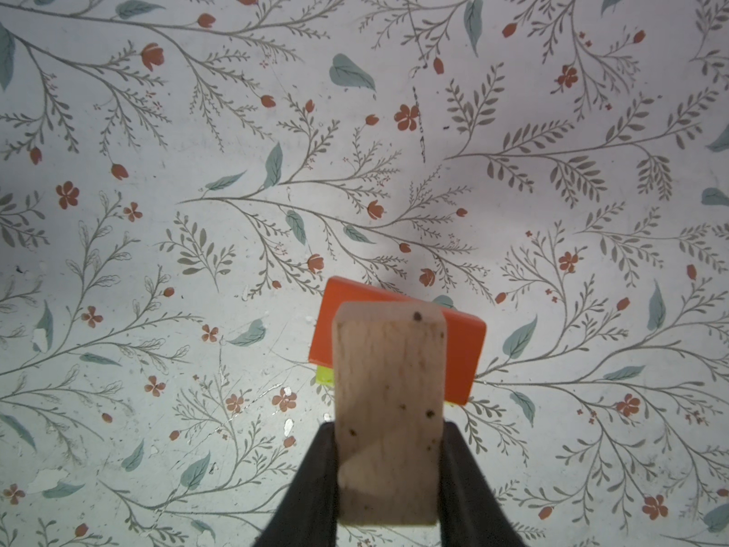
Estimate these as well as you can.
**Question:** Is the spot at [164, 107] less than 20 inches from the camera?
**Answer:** yes

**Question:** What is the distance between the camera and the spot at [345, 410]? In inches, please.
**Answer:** Maybe 3.1 inches.

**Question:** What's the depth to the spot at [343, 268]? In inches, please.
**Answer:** I'd say 8.4 inches.

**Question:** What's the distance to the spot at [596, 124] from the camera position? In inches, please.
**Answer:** Maybe 7.4 inches.

